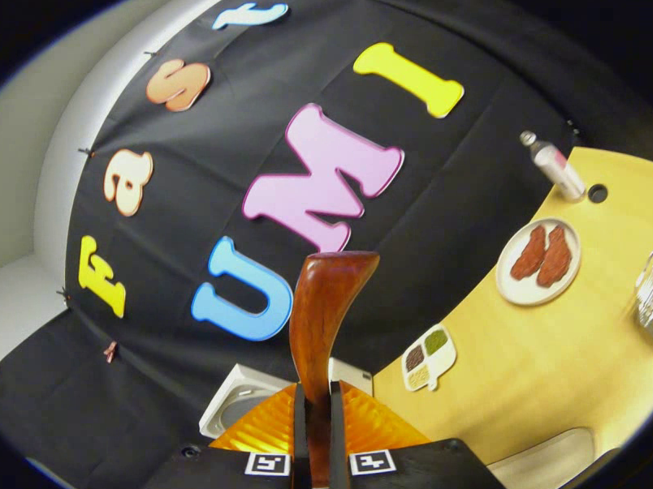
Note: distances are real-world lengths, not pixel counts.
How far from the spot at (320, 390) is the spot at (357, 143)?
about 60.4cm
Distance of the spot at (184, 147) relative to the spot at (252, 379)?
about 69.3cm
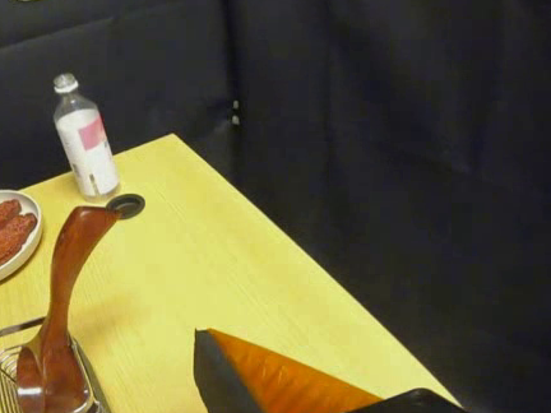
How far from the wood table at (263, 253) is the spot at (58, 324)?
about 24.5cm
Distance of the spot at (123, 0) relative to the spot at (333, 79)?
about 42.0cm
